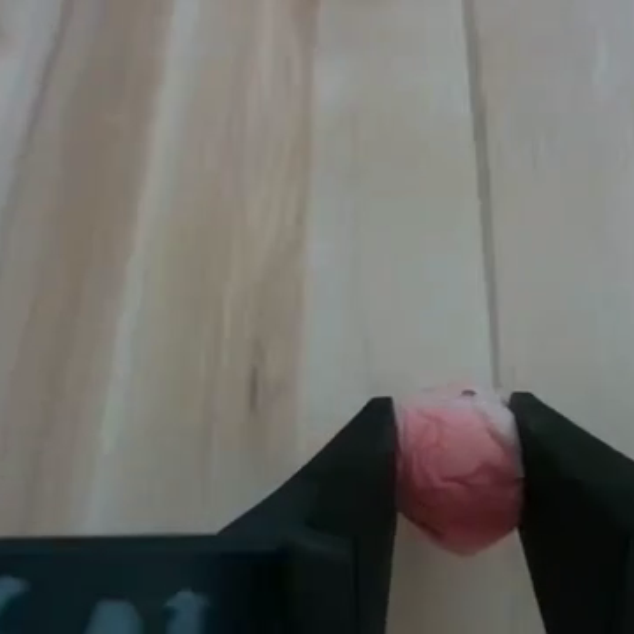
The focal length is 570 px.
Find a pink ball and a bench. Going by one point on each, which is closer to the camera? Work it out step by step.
Pink ball: at (457, 465), depth ≈ 9.0 cm
Bench: at (180, 266), depth ≈ 14.0 cm
Depths: 9.0 < 14.0
Closer: pink ball
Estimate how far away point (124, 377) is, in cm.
12.9
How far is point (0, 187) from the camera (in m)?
0.150
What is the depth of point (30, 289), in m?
0.138
